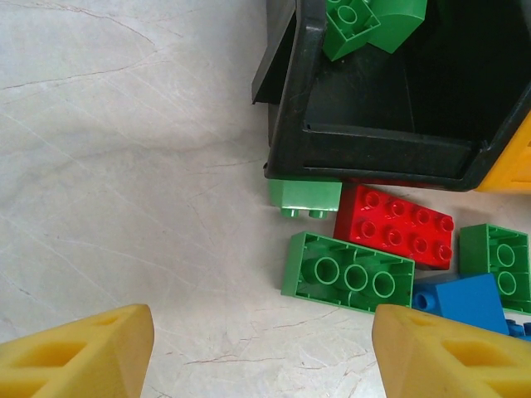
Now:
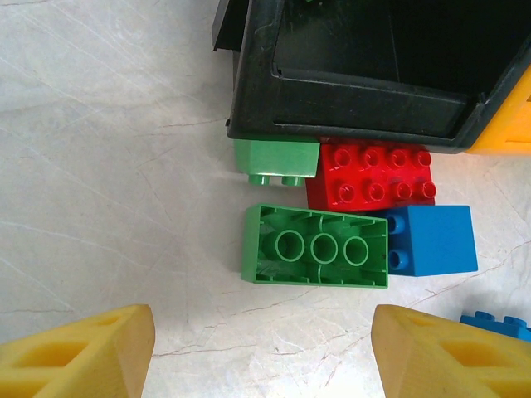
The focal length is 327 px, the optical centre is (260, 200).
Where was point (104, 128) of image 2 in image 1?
[163, 167]
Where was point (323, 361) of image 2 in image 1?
[344, 378]
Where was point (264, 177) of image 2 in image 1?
[293, 211]
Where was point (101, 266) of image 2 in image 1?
[157, 282]
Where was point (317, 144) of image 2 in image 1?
[339, 183]
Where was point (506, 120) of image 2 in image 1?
[509, 163]
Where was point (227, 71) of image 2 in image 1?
[263, 120]
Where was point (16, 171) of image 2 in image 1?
[94, 202]
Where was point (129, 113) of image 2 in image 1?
[183, 155]
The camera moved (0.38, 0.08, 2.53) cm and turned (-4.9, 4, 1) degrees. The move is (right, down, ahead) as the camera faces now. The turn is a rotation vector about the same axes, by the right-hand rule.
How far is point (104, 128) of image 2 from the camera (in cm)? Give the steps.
In image 1: (163, 167)
Lens distortion: small
Corrected for the turn = (163, 167) rotated by (4.9, -4, -1) degrees = (135, 139)
Disparity in x = 135 - 104 = 31 px
Pixels from centre = 135 - 260 = -125 px
Depth = (focal length * move right - pixels from centre * move ahead) / disparity = (327 * 0.38 - (-125) * 2.53) / 31 = (124.26 - (-316.25)) / 31 = 440.51 / 31 = 14.2 cm
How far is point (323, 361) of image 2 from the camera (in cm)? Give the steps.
In image 1: (344, 378)
Lens distortion: small
Corrected for the turn = (344, 378) rotated by (4.9, -4, -1) degrees = (320, 340)
Disparity in y = 340 - 361 = -21 px
Pixels from centre = 340 - 200 = 140 px
Depth = (focal length * move down - pixels from centre * move ahead) / disparity = (327 * 0.08 - 140 * 2.53) / (-21) = (26.16 - 354.2) / (-21) = -328.04 / (-21) = 15.6 cm
